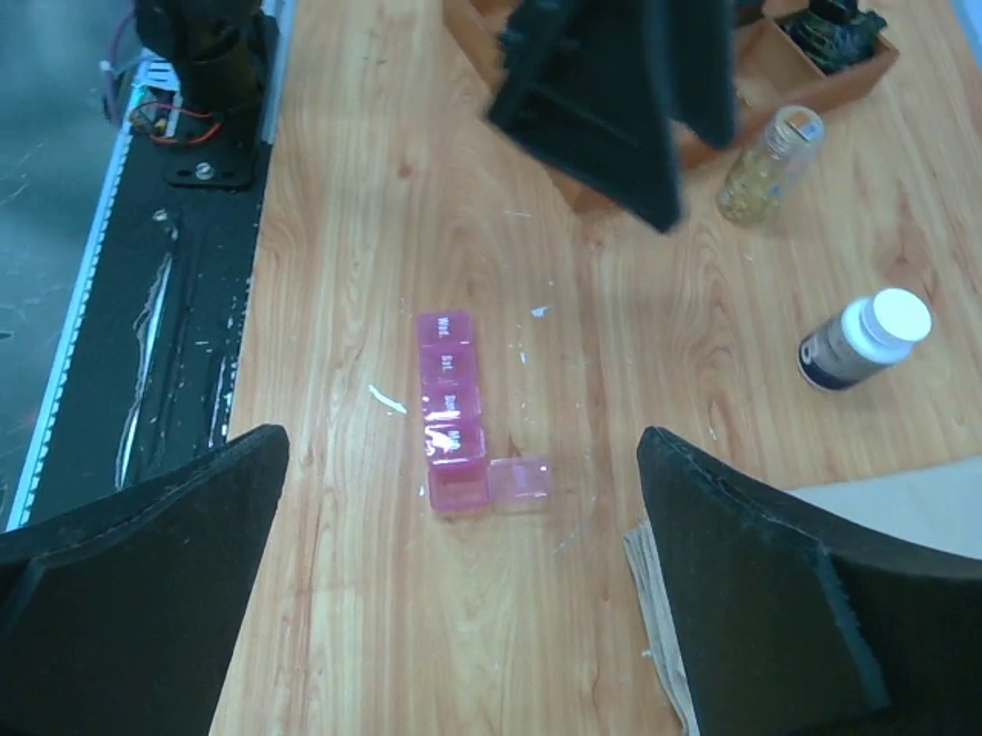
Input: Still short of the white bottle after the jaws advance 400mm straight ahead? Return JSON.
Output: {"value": false}
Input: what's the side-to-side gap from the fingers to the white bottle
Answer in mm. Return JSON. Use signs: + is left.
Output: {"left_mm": -267}
